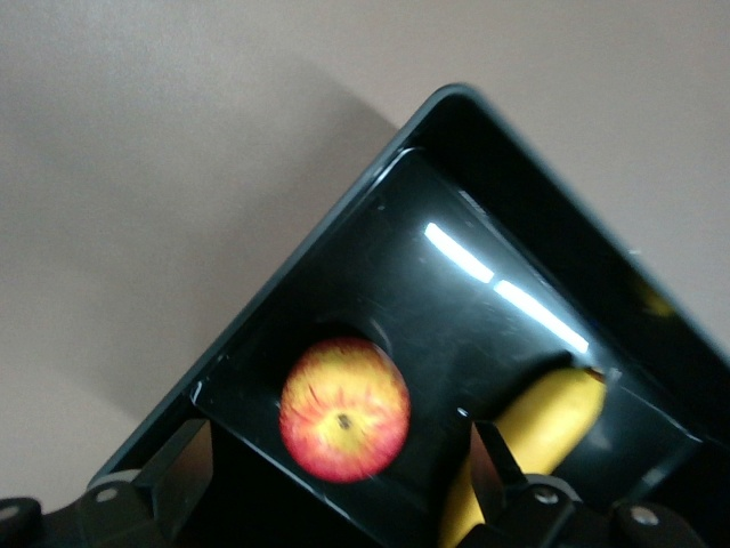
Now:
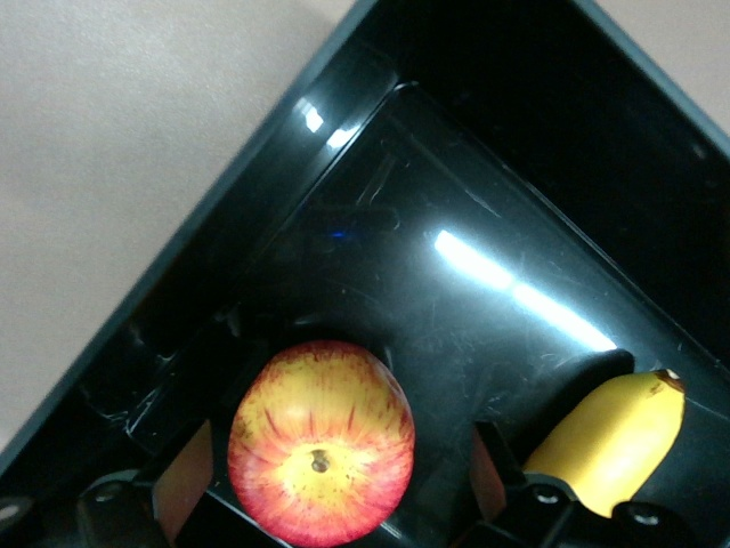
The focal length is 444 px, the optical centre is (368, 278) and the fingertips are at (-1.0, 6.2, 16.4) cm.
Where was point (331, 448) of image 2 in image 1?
[353, 413]
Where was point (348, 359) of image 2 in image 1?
[364, 352]
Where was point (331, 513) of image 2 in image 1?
[351, 457]
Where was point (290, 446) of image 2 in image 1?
[326, 411]
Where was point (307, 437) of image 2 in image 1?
[338, 405]
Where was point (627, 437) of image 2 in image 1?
[560, 414]
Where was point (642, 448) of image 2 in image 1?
[572, 422]
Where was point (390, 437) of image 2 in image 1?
[394, 408]
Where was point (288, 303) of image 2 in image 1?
[317, 306]
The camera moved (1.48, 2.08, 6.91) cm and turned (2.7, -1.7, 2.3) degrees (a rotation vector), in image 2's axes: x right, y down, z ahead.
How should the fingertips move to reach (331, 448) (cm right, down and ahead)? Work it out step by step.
Same point in image 1: (353, 413)
Lens distortion: small
With the camera's turn undone = (353, 413) rotated by (-2.7, 1.7, -2.3) degrees = (372, 436)
Parallax in x = 372 - 331 = 41 px
Pixels from centre = 372 - 368 = 4 px
Depth = (focal length * move right - pixels from centre * move ahead) / parallax = (444 * 1.48 - 4 * 6.91) / 41 = (657.12 - 27.64) / 41 = 629.48 / 41 = 15.4 cm
Right of the camera = (x - centre x) * depth / focal length = (331 - 368) * 15.4 / 444 = -1.3 cm
Down from the camera = (y - centre y) * depth / focal length = (448 - 278) * 15.4 / 444 = 5.9 cm
Offset = (right, down, depth) - fingertips = (-1.3, 5.9, 15.4) - (-1.0, 6.2, 16.4) = (-0.3, -0.3, -1.0) cm
Between the fingers? yes
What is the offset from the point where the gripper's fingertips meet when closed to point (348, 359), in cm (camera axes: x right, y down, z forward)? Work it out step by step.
Same point in image 1: (364, 352)
Lens distortion: small
With the camera's turn undone = (364, 352) rotated by (-2.7, 1.7, -2.3) degrees = (381, 374)
Parallax in x = 381 - 348 = 33 px
Pixels from centre = 381 - 368 = 13 px
Depth = (focal length * move right - pixels from centre * move ahead) / parallax = (444 * 1.48 - 13 * 6.91) / 33 = (657.12 - 89.83) / 33 = 567.29 / 33 = 17.2 cm
Right of the camera = (x - centre x) * depth / focal length = (348 - 368) * 17.2 / 444 = -0.8 cm
Down from the camera = (y - centre y) * depth / focal length = (359 - 278) * 17.2 / 444 = 3.1 cm
Offset = (right, down, depth) - fingertips = (-0.8, 3.1, 17.2) - (-1.0, 6.2, 16.4) = (0.2, -3.1, 0.8) cm
Between the fingers? no
